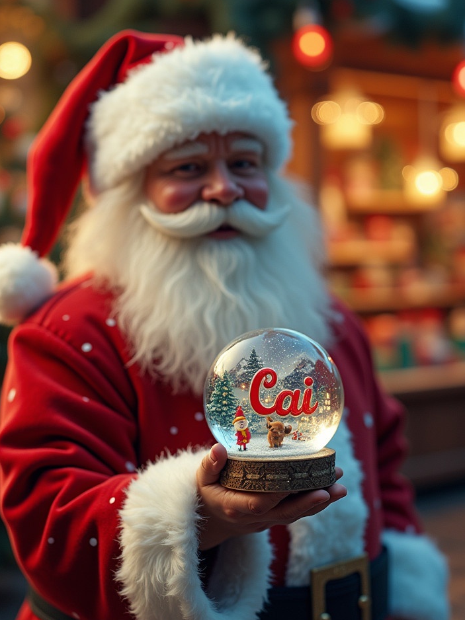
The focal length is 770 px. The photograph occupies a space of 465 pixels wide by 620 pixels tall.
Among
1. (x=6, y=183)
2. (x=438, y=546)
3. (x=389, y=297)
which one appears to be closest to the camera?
(x=6, y=183)

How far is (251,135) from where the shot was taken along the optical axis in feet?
5.63

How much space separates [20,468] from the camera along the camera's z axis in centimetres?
138

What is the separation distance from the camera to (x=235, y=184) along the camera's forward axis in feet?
5.42

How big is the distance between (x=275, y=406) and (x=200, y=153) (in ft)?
2.30

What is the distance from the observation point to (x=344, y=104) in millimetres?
5440

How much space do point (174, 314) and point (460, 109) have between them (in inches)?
194

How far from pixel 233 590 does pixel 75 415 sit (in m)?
0.42

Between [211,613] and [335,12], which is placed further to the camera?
[335,12]

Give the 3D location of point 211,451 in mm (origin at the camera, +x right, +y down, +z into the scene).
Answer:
(-31, 208, 1131)

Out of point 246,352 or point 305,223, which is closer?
point 246,352

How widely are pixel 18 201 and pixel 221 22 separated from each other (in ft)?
5.85

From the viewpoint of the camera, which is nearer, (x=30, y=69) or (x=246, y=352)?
(x=246, y=352)

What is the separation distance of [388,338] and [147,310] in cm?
391

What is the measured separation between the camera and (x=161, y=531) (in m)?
1.24

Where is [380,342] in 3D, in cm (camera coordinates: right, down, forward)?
(102, 23, 532)

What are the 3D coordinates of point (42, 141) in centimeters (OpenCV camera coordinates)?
(-44, -39, 182)

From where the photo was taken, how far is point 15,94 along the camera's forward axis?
196 inches

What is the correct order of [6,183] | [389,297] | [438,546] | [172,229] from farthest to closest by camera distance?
[389,297], [438,546], [6,183], [172,229]

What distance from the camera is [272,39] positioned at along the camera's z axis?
4.67 metres

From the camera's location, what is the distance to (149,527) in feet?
4.10

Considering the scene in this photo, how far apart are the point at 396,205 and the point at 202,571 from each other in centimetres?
477

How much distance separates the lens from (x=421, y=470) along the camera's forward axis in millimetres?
5152
